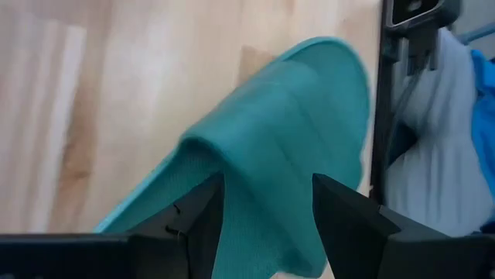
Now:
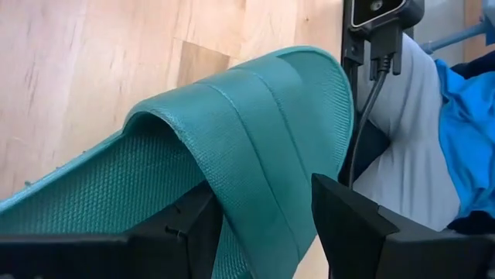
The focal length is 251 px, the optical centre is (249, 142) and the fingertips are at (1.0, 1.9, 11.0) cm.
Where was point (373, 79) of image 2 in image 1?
[410, 75]
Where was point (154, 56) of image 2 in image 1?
[220, 61]
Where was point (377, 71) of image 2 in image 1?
[414, 68]
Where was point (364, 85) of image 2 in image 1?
[401, 81]
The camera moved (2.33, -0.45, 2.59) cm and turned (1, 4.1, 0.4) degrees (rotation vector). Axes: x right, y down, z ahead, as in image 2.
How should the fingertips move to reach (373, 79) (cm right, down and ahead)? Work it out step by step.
In image 1: (410, 75)
Lens distortion: small
Without the rotation = (410, 75) rotated by (-1, -4.1, -0.4) degrees = (385, 81)
Disparity in x = 385 − 373 = 12 px
Pixels from centre = 385 − 249 = 136 px
Depth = (focal length × move right − pixels from centre × move ahead) ÷ disparity = (251 × 2.33 − 136 × 2.59) ÷ 12 = (584.83 − 352.24) ÷ 12 = 232.59 ÷ 12 = 19.4 cm
Right of the camera = (x − centre x) × depth ÷ focal length = (373 − 249) × 19.4 ÷ 251 = 9.6 cm
Down from the camera = (y − centre y) × depth ÷ focal length = (79 − 142) × 19.4 ÷ 251 = -4.9 cm
From the fingertips = (right, down, depth) − fingertips = (9.6, -4.9, 19.4) − (1.0, 1.9, 11.0) = (8.6, -6.8, 8.4) cm
Would the fingertips close on that exact spot? no
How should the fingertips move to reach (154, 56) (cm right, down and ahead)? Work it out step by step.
In image 1: (220, 61)
Lens distortion: small
Without the rotation = (220, 61) rotated by (-1, -4.1, -0.4) degrees = (201, 65)
Disparity in x = 201 − 154 = 47 px
Pixels from centre = 201 − 249 = -48 px
Depth = (focal length × move right − pixels from centre × move ahead) ÷ disparity = (251 × 2.33 − (-48) × 2.59) ÷ 47 = (584.83 − (-124.32)) ÷ 47 = 709.15 ÷ 47 = 15.1 cm
Right of the camera = (x − centre x) × depth ÷ focal length = (154 − 249) × 15.1 ÷ 251 = -5.7 cm
Down from the camera = (y − centre y) × depth ÷ focal length = (56 − 142) × 15.1 ÷ 251 = -5.2 cm
From the fingertips = (right, down, depth) − fingertips = (-5.7, -5.2, 15.1) − (1.0, 1.9, 11.0) = (-6.7, -7.1, 4.1) cm
Would the fingertips close on that exact spot? no
